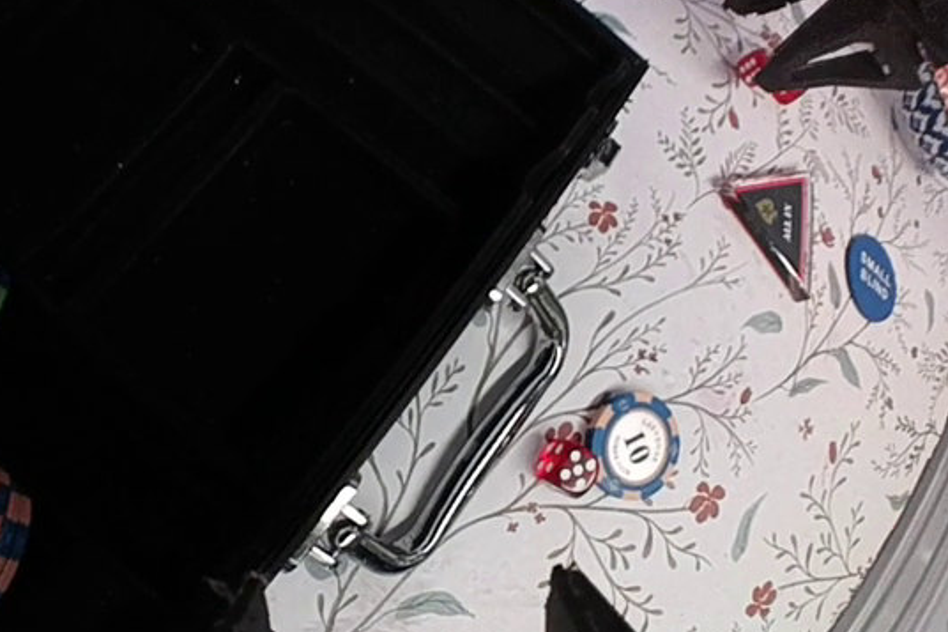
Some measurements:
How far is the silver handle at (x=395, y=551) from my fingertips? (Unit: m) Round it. 0.08 m.
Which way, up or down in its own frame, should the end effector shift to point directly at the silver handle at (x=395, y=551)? Down.
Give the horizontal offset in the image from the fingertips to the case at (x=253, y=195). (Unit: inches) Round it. Left: 2 in.
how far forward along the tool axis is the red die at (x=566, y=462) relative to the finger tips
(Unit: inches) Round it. 3 in.
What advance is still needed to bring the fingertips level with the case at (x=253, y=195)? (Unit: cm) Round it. 12 cm.
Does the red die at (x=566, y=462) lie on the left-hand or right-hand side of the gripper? Right.
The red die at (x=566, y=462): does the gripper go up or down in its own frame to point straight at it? Down.
